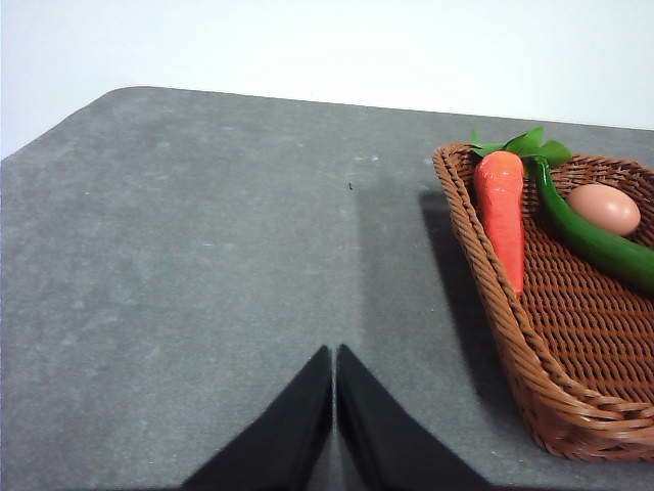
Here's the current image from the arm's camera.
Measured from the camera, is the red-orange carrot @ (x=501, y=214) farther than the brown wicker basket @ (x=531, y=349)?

yes

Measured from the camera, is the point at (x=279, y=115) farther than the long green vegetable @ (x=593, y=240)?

yes

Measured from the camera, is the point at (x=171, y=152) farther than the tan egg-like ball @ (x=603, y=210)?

yes

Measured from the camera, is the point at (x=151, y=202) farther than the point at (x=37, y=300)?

yes

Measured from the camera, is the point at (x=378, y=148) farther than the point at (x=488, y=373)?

yes

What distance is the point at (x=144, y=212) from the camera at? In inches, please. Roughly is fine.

approximately 16in

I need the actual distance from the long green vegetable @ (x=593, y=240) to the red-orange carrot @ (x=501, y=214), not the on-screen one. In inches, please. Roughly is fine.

approximately 3in

